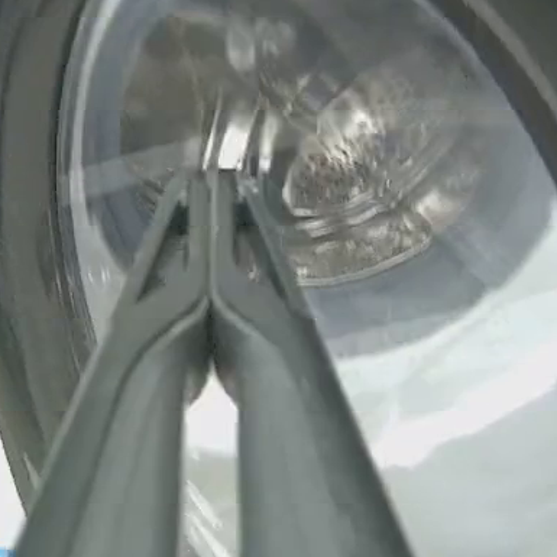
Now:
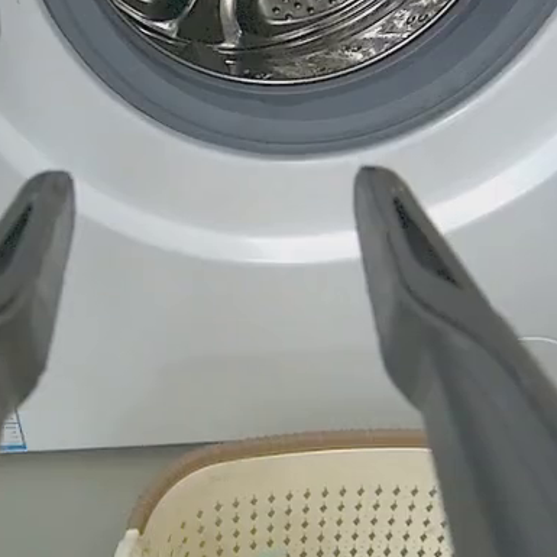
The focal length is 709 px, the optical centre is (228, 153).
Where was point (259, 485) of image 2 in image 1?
out of view
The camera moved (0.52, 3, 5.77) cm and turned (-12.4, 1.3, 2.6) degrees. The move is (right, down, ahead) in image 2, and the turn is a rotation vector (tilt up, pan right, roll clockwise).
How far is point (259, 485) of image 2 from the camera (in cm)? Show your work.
Match in image 1: out of view, so can't triangulate
Depth by eye ≈ 48.8 cm
